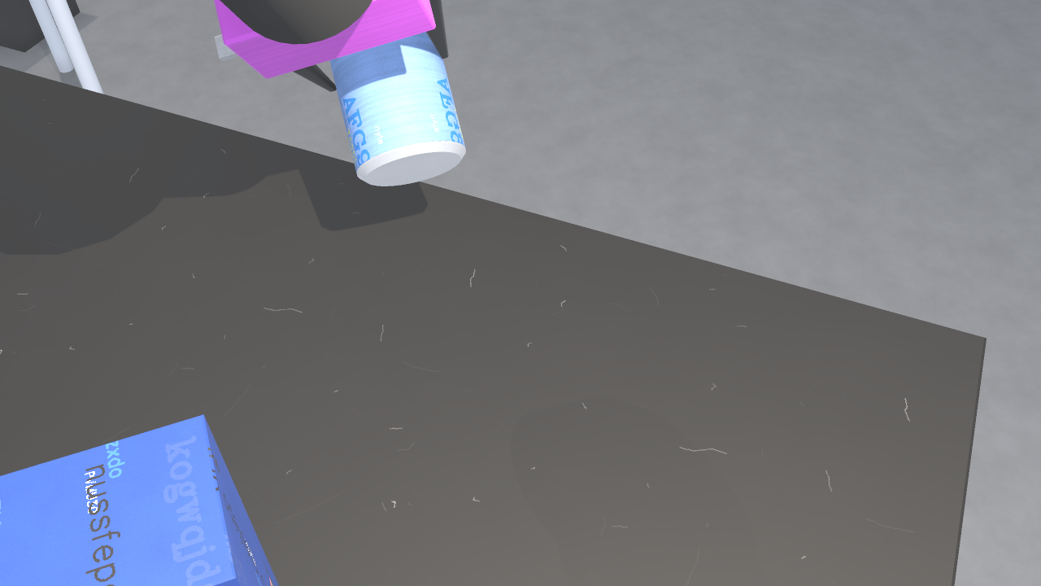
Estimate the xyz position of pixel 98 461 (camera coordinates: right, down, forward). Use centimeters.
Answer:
(-14.8, 5.9, 33.6)

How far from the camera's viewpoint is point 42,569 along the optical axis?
0.31m

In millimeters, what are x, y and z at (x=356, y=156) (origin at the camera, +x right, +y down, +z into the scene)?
(-95, -79, 552)

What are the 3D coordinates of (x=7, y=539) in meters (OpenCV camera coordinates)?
(-0.169, 0.081, 0.316)

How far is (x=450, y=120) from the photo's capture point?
553mm

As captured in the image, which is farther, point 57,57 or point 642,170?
point 57,57

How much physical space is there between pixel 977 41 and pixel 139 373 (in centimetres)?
190.7

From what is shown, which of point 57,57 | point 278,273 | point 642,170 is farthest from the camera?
point 57,57

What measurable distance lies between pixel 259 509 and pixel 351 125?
8.86 inches

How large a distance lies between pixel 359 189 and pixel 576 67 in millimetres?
1295

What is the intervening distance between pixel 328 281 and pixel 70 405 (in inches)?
7.10

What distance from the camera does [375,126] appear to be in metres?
0.54

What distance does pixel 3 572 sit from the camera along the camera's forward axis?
0.31 metres

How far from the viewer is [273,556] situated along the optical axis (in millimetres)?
522

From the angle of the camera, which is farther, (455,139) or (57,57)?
(57,57)

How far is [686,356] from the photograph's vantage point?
0.61 metres

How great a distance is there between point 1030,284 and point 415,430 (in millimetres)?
1281

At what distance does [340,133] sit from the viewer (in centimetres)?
180.9

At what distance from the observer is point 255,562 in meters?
0.38

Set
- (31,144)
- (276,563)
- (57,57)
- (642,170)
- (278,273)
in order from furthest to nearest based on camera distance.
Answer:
(57,57)
(642,170)
(31,144)
(278,273)
(276,563)

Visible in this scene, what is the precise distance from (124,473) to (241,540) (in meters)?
0.05

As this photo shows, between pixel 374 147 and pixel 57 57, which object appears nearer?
pixel 374 147

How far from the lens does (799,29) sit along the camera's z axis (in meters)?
2.03
